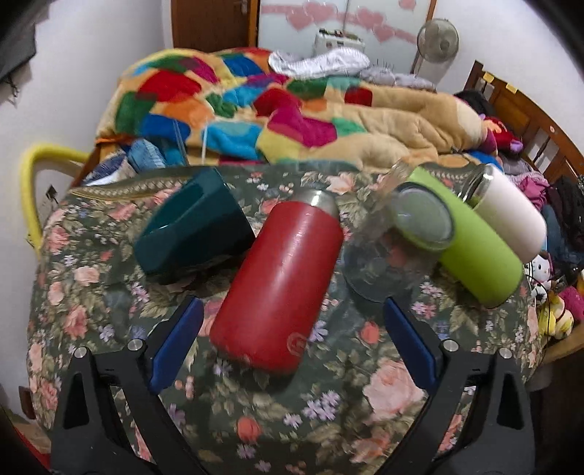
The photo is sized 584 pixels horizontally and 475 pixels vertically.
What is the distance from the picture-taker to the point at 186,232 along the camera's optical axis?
0.444 ft

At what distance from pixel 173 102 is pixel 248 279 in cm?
49.3

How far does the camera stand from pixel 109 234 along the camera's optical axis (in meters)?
0.262

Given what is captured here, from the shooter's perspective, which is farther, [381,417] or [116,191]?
[116,191]

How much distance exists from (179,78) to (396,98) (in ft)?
2.004

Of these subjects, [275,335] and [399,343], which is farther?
[275,335]

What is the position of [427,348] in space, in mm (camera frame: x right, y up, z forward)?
(52, -44, 68)

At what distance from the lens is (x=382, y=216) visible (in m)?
0.138

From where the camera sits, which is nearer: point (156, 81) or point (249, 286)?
point (249, 286)

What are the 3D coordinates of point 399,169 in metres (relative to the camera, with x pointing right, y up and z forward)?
(0.099, 0.061, 0.187)

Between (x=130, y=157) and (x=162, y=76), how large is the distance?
250mm

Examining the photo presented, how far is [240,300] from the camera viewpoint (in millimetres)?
120

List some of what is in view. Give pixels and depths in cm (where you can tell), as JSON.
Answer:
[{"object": "floral-cloth table", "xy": [329, 402], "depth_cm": 13.3}, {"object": "yellow tube", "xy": [29, 190]}, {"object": "green cup", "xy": [475, 249], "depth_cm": 15.5}, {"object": "white cup", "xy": [511, 216]}, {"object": "red cup", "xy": [281, 281], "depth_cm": 12.4}, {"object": "dark teal cup", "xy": [193, 230], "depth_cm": 13.7}]

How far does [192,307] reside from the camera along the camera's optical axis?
0.320ft

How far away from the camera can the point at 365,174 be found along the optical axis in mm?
259

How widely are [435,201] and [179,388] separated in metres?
0.237

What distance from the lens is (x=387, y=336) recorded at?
16.2cm

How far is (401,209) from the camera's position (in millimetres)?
128
